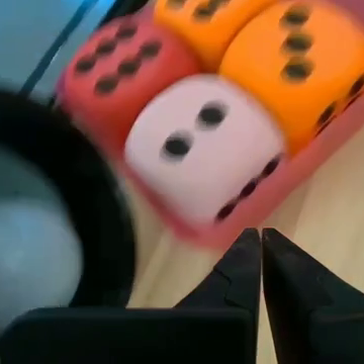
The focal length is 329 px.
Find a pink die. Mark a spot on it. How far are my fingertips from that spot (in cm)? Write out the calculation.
Where the fingertips would meet: pixel (255, 242), depth ≈ 11.0 cm
Pink die: pixel (197, 146), depth ≈ 18.5 cm
Forward = object depth − fingertip depth = 18.5 − 11.0 = 7.5 cm
Right of the fingertips ≈ -2.6 cm
Down from the fingertips ≈ -4.1 cm
Straight-line distance = √(forward² + right² + down²) = √(7.5² + (-2.6)² + (-4.1)²) = 8.9 cm
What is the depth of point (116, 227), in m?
0.17
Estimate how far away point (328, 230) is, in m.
0.23
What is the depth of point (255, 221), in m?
0.24
